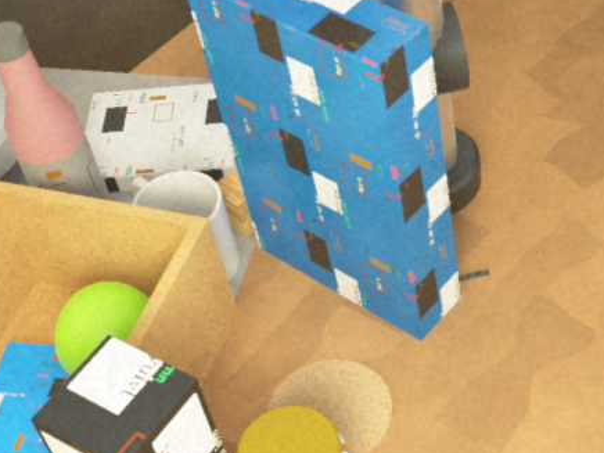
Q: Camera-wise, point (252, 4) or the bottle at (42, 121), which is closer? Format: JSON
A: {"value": "point (252, 4)"}
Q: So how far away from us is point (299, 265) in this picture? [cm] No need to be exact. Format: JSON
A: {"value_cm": 113}
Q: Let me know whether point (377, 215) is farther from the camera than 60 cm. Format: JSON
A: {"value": true}
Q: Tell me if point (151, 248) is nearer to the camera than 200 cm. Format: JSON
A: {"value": true}
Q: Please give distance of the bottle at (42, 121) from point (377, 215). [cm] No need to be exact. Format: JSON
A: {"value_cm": 30}
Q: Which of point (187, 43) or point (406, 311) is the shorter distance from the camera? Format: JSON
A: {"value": "point (406, 311)"}
